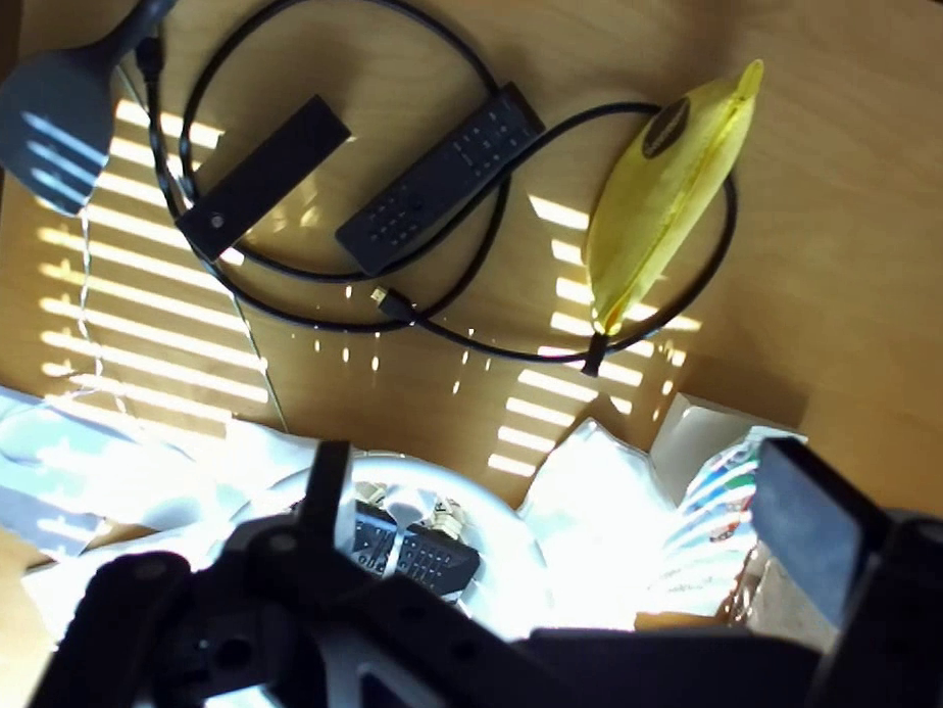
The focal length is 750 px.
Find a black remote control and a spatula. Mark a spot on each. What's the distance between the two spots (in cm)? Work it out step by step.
Black remote control: pixel (392, 226), depth ~ 58.3 cm
Spatula: pixel (47, 115), depth ~ 53.6 cm
Gap in the image plane ~ 25.5 cm
Depth gap = 58.3 - 53.6 = 4.7 cm
Straight-line distance = sqrt(gap in the image plane**2 + depth gap**2) = sqrt(25.5**2 + 4.7**2) = 25.9 cm
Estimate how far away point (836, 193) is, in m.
0.625
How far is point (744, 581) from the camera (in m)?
0.728
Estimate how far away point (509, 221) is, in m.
0.612
